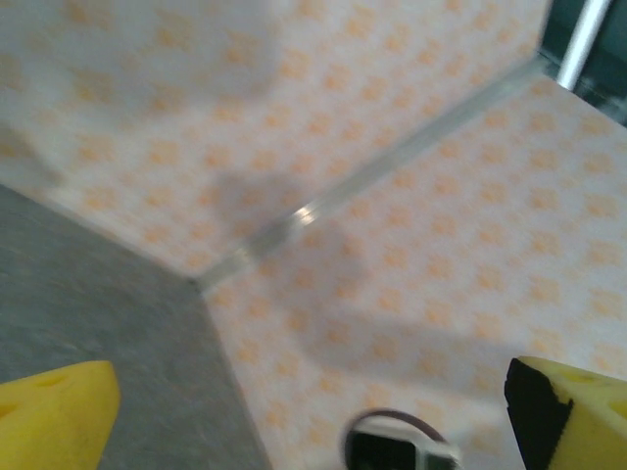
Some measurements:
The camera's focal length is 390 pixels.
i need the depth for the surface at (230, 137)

The depth is 0.647 m.

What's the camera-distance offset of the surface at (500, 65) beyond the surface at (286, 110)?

Roughly 0.183 m farther from the camera.

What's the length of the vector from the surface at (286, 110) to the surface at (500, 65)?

My estimate is 0.520 m.

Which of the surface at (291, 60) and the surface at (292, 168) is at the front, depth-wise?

The closer one is the surface at (291, 60).

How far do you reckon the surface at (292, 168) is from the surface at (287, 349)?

Close to 0.372 m.

